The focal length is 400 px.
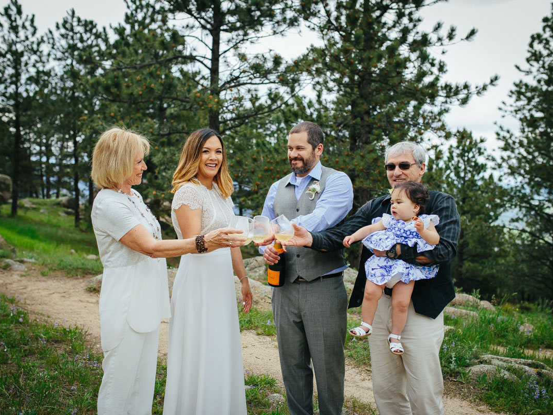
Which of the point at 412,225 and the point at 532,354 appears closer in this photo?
the point at 412,225

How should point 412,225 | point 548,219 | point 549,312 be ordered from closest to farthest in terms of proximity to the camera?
point 412,225 < point 549,312 < point 548,219

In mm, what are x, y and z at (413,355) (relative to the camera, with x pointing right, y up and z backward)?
(926, -997, -2676)

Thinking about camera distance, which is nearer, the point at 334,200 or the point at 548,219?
the point at 334,200

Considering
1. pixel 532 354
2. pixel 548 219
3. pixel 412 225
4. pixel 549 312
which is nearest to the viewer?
pixel 412 225

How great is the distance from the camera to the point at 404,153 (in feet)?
9.37

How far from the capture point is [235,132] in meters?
12.3

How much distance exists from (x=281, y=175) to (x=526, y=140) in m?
11.6

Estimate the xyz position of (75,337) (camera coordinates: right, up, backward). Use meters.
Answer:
(-2.64, -1.71, -5.21)

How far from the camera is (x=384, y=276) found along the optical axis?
2702mm

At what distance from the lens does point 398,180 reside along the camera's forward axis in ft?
9.51

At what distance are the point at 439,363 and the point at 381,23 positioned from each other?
870 cm

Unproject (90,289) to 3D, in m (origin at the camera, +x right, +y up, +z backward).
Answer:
(-3.94, -1.73, -8.43)

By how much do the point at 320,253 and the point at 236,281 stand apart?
5384mm

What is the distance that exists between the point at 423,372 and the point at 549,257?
1652cm

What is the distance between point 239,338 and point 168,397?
653mm

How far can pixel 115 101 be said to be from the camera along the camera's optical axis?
408 inches

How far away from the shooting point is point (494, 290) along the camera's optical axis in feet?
64.4

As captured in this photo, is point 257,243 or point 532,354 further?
point 532,354

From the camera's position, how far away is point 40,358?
4526mm

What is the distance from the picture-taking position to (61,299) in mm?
7568

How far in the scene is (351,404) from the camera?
3.94 metres

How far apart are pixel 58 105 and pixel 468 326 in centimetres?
2262
